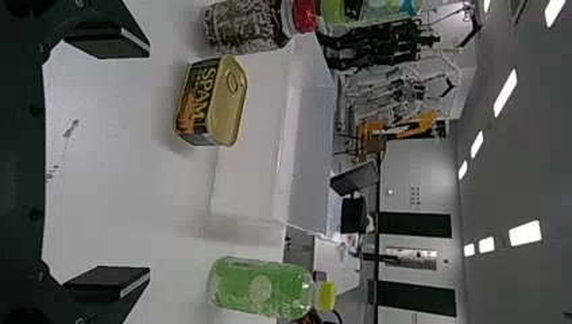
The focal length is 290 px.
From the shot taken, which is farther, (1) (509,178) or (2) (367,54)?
(1) (509,178)

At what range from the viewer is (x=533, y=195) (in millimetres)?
4033

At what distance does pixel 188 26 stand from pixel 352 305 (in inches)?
263.32

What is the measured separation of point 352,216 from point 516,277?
4.593 metres

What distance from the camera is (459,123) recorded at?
7.389 meters

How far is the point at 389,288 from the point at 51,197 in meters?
9.071

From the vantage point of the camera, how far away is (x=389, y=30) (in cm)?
304.8

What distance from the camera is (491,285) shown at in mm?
5474

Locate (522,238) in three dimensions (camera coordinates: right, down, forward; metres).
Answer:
(3.439, 1.152, 4.301)

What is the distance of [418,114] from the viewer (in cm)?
541.2

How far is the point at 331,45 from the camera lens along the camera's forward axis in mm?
3342

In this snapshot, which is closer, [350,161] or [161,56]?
[161,56]

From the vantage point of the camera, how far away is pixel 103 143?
0.238m

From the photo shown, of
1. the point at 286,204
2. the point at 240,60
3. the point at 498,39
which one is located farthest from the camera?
the point at 498,39

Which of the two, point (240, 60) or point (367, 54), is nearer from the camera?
point (240, 60)

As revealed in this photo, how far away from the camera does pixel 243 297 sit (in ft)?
1.134

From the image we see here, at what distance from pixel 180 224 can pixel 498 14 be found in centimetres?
676.1

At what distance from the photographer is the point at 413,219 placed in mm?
7798

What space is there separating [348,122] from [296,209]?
4.529 metres

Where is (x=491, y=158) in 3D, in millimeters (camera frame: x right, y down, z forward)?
(3853, -38, 5567)

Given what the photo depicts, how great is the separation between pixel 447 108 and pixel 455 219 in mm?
3408

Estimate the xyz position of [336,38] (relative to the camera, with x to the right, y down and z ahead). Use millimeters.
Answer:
(519, -1379, 3296)

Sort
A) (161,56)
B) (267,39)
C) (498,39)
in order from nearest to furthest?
(161,56) < (267,39) < (498,39)
